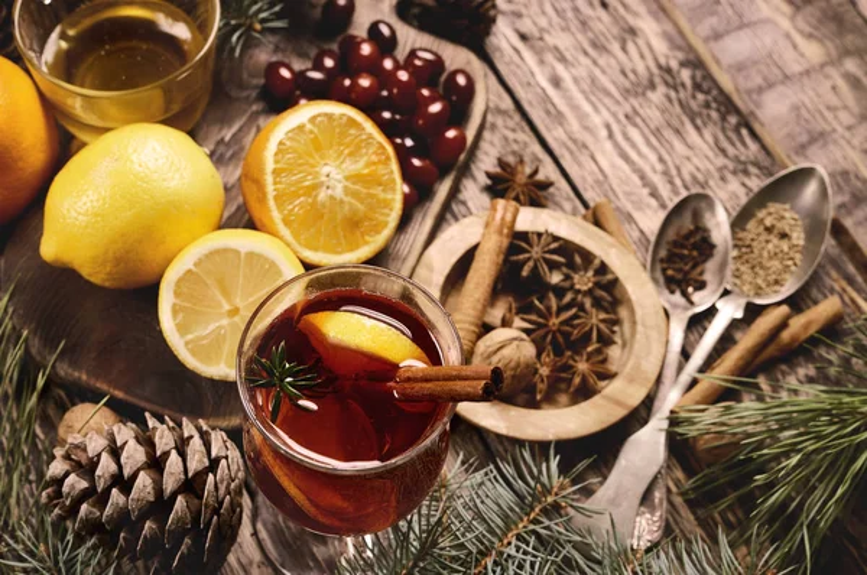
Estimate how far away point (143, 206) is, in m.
0.471
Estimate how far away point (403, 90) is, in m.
0.538
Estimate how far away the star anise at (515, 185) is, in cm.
55.1
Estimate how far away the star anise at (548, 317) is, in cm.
53.0
